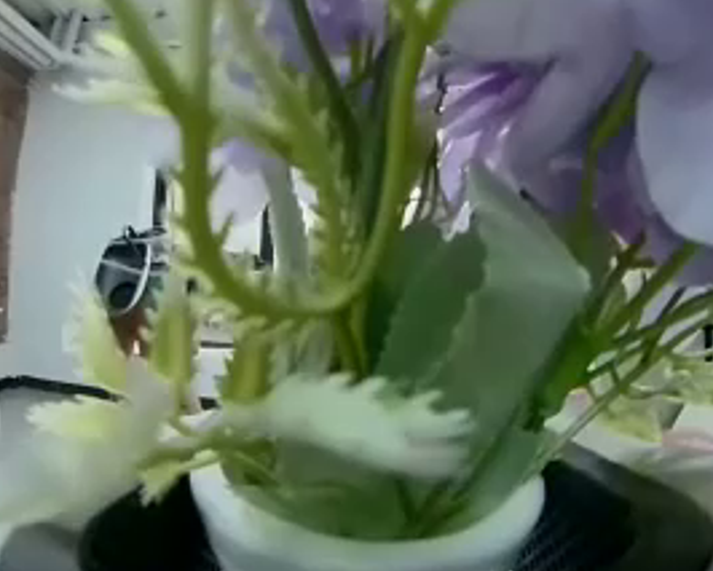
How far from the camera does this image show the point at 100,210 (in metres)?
2.651

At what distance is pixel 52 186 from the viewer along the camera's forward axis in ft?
8.483

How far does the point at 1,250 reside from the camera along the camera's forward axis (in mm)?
2453

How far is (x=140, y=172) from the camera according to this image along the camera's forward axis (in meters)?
2.681

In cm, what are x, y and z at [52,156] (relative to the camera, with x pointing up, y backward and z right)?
(90.4, -257.0, -234.0)

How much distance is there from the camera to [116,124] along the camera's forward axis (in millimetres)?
2632

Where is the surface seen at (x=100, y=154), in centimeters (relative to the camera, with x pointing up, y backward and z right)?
(92.5, -262.7, -192.6)

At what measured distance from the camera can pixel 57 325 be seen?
264.4cm

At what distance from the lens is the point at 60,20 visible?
2.295 metres

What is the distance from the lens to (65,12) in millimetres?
2267

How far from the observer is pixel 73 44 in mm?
2387
